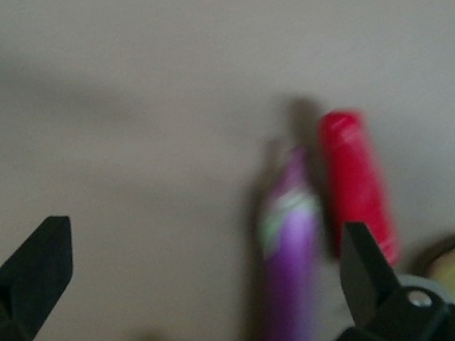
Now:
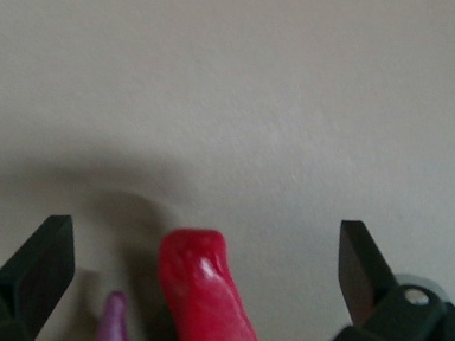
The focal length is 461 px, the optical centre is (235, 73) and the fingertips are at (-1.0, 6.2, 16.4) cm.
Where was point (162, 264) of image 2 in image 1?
[322, 131]
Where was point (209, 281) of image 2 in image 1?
[351, 139]
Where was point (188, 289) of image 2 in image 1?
[340, 145]
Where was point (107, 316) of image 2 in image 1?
[289, 164]
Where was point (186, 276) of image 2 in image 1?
[336, 138]
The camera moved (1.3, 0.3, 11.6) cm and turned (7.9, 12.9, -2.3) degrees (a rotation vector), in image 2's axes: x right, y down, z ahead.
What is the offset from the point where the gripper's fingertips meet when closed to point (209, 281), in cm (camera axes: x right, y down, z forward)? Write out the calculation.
Same point in image 1: (351, 139)
Lens distortion: small
With the camera's turn undone = (351, 139) rotated by (-7.9, -12.9, 2.3) degrees = (243, 205)
Disparity in y = 205 − 281 = -76 px
Pixels from centre = 205 − 73 = 132 px
Depth = (focal length × move down − pixels from centre × move ahead) / disparity = (461 × 0.3 − 132 × 11.6) / (-76) = (138.3 − 1531.2) / (-76) = -1392.9 / (-76) = 18.3 cm
Right of the camera = (x − centre x) × depth / focal length = (209 − 235) × 18.3 / 461 = -1.0 cm
Down from the camera = (y − centre y) × depth / focal length = (281 − 73) × 18.3 / 461 = 8.3 cm
Offset = (right, down, depth) − fingertips = (-1.0, 8.3, 18.3) − (-1.0, 6.2, 16.4) = (0.0, 2.1, 1.9) cm
Would the fingertips close on that exact spot? no
